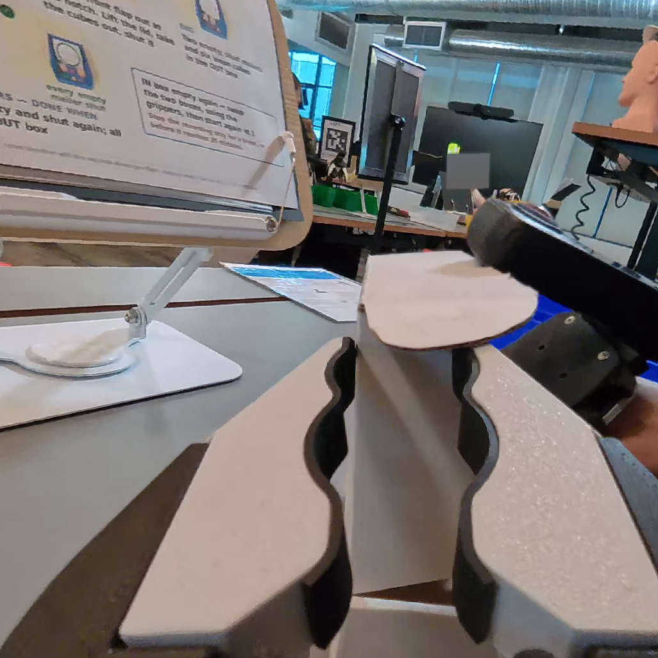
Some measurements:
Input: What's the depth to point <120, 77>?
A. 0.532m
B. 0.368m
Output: B
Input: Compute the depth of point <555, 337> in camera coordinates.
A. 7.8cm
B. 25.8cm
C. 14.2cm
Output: B
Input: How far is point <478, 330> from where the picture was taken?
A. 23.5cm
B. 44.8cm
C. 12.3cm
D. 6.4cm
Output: C
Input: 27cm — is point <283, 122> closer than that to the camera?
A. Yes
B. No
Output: B
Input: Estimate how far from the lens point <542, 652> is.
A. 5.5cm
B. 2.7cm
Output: A
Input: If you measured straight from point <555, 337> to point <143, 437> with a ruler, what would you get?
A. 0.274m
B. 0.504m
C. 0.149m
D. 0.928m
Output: A
